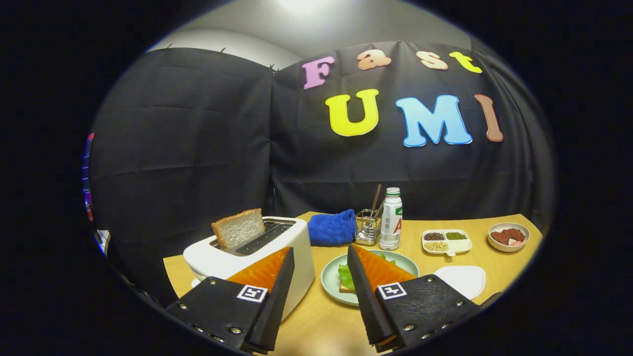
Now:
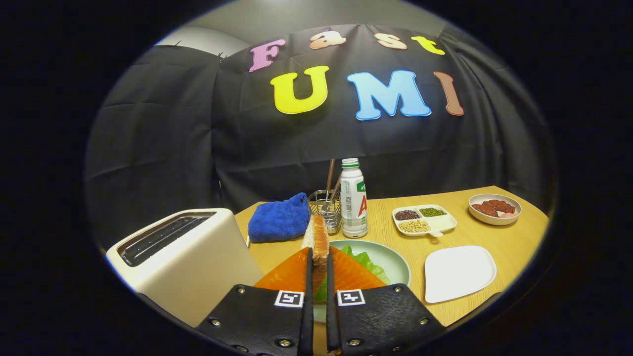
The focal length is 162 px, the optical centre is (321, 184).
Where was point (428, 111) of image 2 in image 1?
[469, 139]
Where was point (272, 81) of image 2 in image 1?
[326, 101]
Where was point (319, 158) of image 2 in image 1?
[367, 179]
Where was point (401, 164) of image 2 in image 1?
[439, 189]
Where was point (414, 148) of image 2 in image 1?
[452, 174]
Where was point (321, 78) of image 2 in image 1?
[372, 102]
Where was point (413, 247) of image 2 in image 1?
[429, 262]
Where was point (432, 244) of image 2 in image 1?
[446, 262]
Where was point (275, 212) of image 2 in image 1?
[327, 223]
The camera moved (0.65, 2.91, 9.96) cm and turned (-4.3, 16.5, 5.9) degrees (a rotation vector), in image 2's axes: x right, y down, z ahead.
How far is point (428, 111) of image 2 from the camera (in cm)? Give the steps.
Match in image 1: (469, 139)
Lens distortion: too large to triangulate
Depth ~ 55.1 cm
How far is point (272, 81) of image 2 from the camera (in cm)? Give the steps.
Match in image 1: (326, 101)
Lens distortion: too large to triangulate
Depth ~ 69.2 cm
